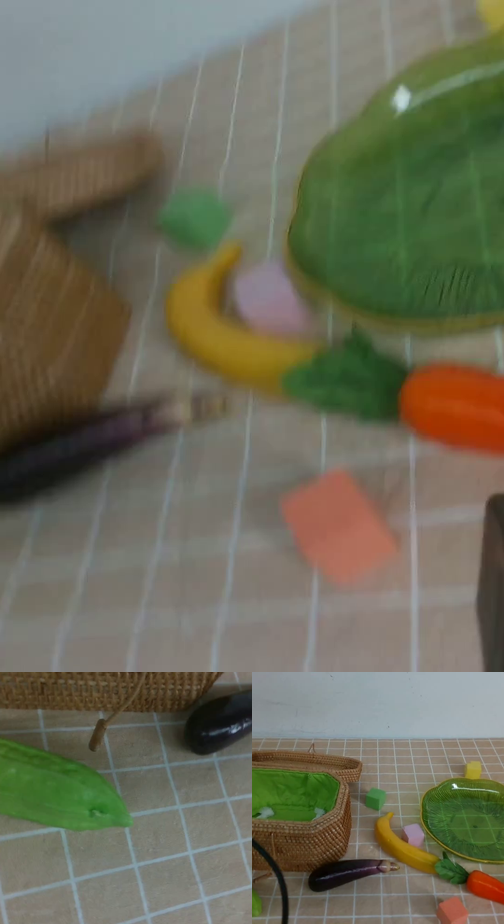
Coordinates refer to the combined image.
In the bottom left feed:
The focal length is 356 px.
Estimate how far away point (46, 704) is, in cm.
28.1
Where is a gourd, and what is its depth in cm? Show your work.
Location: (28, 784)
Opposite edges: (28, 820), (46, 751)
Span in the image = √((46 − 28)² + (820 − 751)²) = 71 px
Actual span ≈ 4.8 cm
Depth = focal length × actual span ÷ span in the image = 356 × 4.8 ÷ 71 = 24.1 cm
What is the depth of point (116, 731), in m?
0.308
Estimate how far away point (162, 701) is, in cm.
29.8
